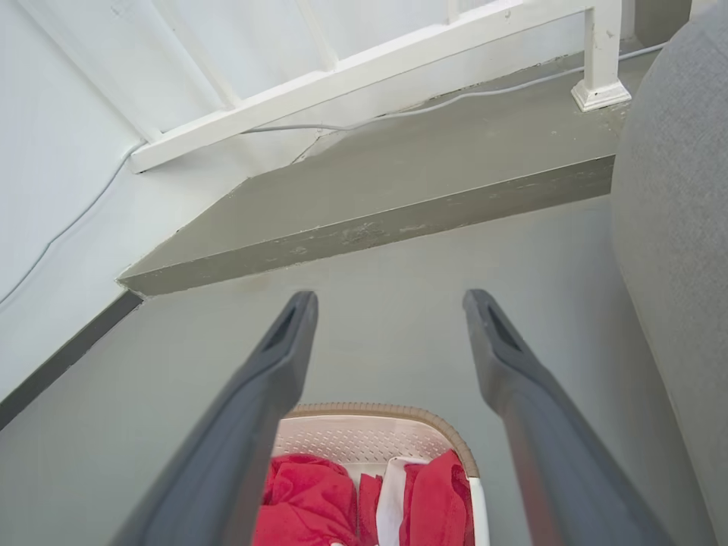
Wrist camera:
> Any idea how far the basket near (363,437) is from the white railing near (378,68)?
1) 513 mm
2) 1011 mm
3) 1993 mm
1)
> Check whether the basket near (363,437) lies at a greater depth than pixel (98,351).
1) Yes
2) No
2)
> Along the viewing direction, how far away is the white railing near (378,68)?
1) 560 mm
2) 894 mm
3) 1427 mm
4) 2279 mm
1)
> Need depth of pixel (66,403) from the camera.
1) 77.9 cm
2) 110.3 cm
1)
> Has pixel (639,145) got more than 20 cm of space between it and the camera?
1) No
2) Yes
2)
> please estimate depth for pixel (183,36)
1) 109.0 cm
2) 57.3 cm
2)
